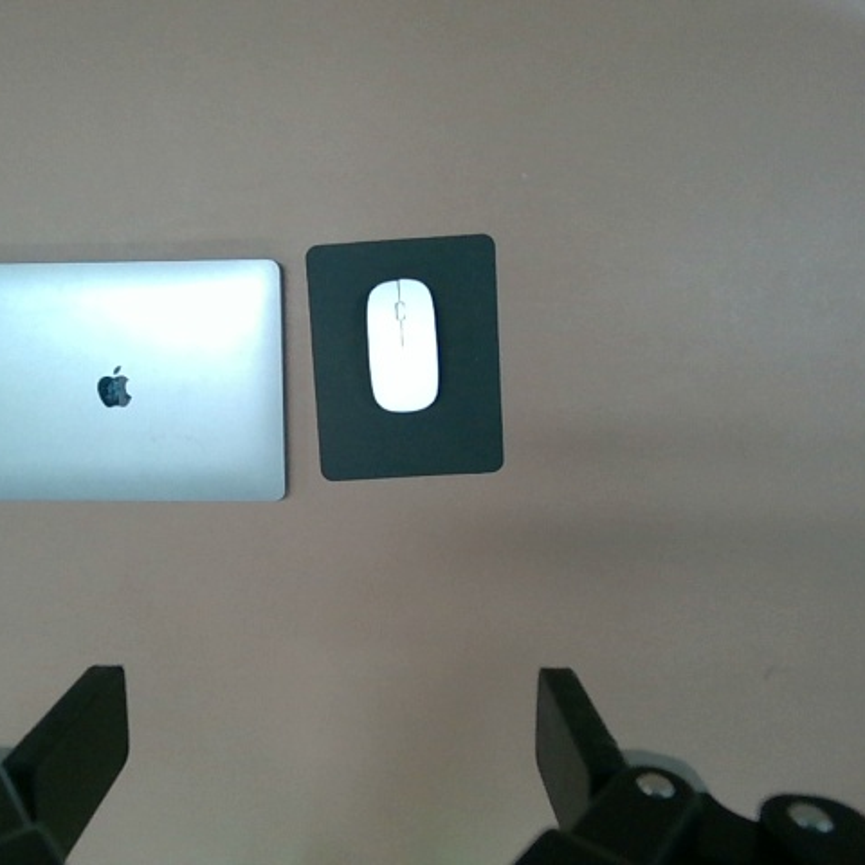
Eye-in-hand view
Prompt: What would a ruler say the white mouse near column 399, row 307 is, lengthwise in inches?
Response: 4.5 inches.

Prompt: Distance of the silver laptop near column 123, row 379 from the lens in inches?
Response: 24.4 inches.

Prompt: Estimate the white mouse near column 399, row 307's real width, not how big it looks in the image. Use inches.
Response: 2.3 inches.

